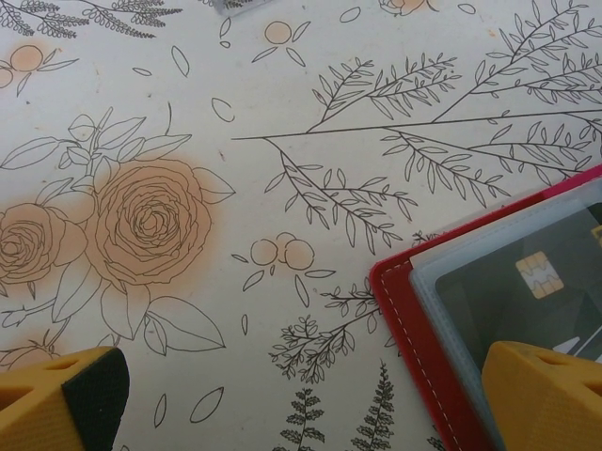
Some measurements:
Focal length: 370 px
Estimate the distance between the fingertips and the red card holder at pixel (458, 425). A rough figure will do.
4 cm.
